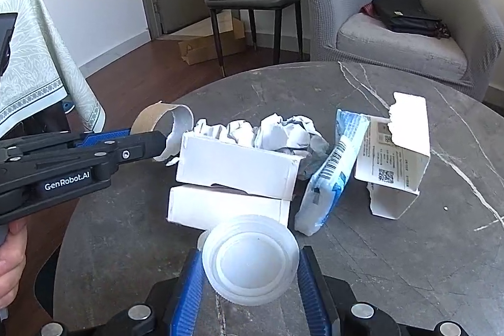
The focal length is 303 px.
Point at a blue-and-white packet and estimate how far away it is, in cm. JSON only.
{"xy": [330, 179], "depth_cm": 15.1}
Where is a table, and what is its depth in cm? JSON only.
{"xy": [448, 287], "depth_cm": 14.9}
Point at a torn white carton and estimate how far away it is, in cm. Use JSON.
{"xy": [399, 159], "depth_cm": 18.9}
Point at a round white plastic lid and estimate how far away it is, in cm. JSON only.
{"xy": [251, 260], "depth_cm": 11.5}
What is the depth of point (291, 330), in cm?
14.6
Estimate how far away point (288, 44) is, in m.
1.707
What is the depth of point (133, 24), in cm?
203.0
